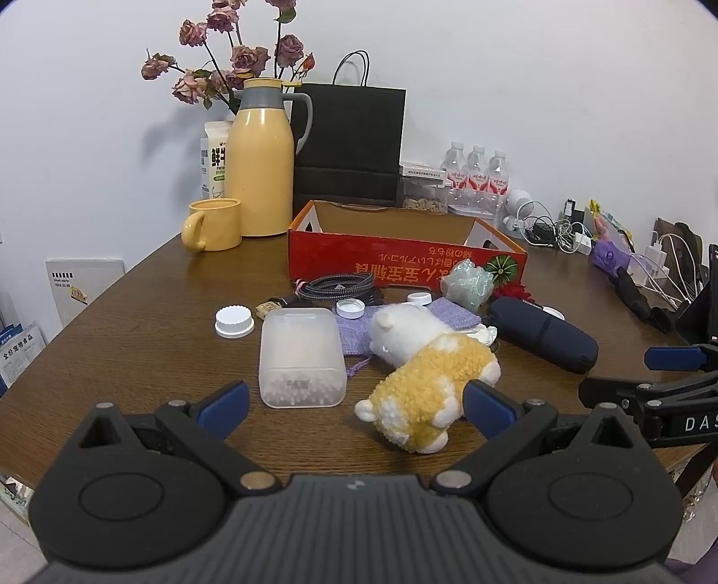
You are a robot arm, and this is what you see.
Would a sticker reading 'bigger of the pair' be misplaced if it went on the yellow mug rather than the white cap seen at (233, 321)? No.
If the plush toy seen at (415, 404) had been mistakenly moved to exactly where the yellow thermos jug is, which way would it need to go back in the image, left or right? Right.
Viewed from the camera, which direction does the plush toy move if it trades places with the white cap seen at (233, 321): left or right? Left.
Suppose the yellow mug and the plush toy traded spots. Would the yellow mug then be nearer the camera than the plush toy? Yes.
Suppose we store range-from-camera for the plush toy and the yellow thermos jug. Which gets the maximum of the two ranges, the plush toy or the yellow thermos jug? The yellow thermos jug.
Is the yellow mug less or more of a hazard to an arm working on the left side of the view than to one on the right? More.
